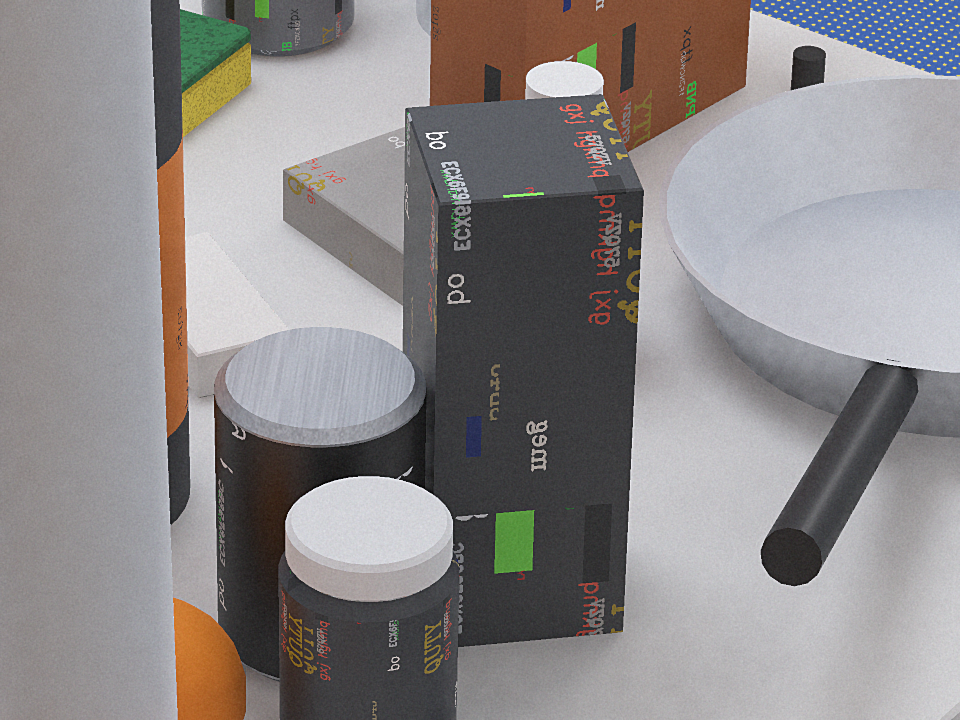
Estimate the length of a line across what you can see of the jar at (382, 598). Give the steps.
True span ≈ 5.9 cm
Edges: (279, 598), (458, 598)
Span in the image = 458 - 279 = 179 px
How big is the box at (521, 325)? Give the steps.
True span ≈ 19.8 cm
Edges: (518, 641), (524, 99)
Span in the image = √((524 - 518)² + (641 - 99)²) = 542 px
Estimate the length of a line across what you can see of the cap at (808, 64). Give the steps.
True span ≈ 1.8 cm
Edges: (808, 46), (808, 85)
Span in the image = 85 - 46 = 39 px
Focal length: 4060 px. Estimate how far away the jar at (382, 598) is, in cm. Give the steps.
Depth = focal length · true span / span in the image = 4060 · 5.9 / 179 = 133.8 cm
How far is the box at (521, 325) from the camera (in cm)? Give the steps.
Depth = focal length · true span / span in the image = 4060 · 19.8 / 542 = 148.3 cm
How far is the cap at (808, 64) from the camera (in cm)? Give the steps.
Depth = focal length · true span / span in the image = 4060 · 1.8 / 39 = 187.4 cm
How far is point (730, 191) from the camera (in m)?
1.705
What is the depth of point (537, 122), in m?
1.414
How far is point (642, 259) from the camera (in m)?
1.700
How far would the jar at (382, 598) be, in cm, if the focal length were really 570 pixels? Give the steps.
Depth = focal length · true span / span in the image = 570 · 5.9 / 179 = 18.8 cm
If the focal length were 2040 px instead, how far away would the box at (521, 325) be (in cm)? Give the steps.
Depth = focal length · true span / span in the image = 2040 · 19.8 / 542 = 74.5 cm
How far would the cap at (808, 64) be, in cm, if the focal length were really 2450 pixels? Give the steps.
Depth = focal length · true span / span in the image = 2450 · 1.8 / 39 = 113.1 cm
